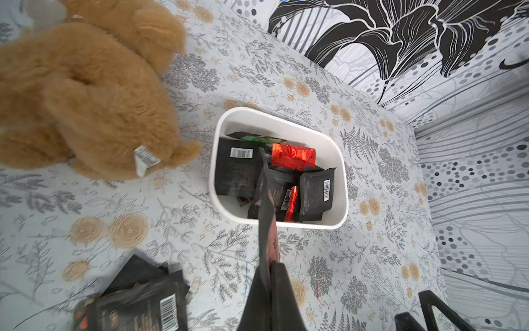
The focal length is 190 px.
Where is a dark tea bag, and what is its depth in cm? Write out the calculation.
Position in the image: (316, 183)
Opposite edges: (317, 172), (317, 218)
Apparent size = 218 - 172 = 46 px
Physical size ≈ 8.0 cm
Depth = focal length · physical size / apparent size = 190 · 8.0 / 46 = 33.0 cm
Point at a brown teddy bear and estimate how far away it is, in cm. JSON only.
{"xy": [81, 90], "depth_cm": 14.4}
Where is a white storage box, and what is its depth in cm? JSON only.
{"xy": [241, 119], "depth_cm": 29.8}
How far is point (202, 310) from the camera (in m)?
0.244
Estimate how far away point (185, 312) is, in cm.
22.7
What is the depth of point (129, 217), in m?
0.236
